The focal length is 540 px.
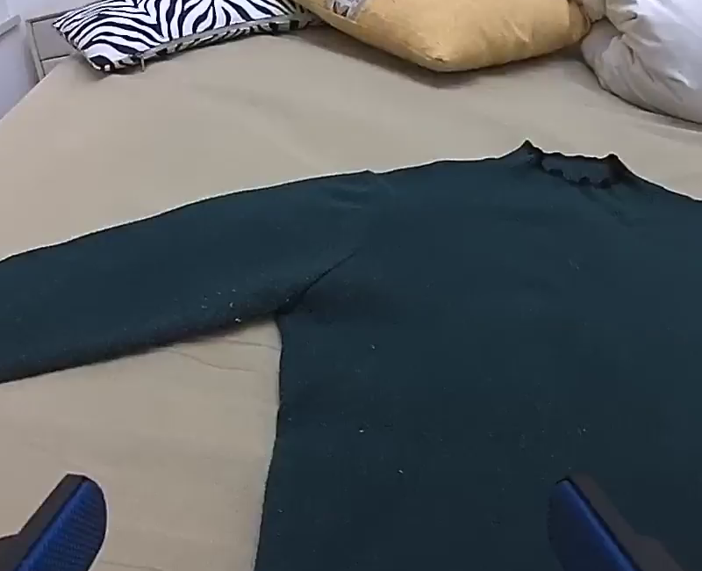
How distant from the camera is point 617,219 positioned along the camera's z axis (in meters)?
0.402

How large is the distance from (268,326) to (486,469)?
14.5cm

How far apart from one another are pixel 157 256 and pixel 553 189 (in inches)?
12.44

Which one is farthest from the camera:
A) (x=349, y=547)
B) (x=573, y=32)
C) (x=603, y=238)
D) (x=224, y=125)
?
(x=573, y=32)

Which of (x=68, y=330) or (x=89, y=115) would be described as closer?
(x=68, y=330)

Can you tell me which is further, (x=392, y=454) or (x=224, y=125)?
(x=224, y=125)

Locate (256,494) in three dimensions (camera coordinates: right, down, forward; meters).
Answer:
(-0.042, 0.094, 0.229)

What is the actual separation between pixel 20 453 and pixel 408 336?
0.223 meters

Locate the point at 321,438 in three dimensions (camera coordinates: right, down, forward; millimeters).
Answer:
(-14, 74, 252)

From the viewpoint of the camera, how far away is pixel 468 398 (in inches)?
10.73

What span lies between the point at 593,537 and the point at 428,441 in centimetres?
16.7

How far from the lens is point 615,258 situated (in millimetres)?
365

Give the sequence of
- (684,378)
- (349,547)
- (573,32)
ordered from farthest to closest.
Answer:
(573,32) → (684,378) → (349,547)

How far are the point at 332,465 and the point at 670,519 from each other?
6.89 inches

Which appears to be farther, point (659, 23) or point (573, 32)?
point (573, 32)

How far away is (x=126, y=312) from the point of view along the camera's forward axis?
308mm

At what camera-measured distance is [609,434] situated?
256 millimetres

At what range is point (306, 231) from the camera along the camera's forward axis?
1.213ft

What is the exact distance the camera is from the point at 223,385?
0.273m

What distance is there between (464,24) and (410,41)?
0.071 metres

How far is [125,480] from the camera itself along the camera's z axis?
228 millimetres

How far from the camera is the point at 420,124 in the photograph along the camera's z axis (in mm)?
503

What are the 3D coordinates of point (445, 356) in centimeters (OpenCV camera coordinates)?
(5.2, 3.9, 29.3)
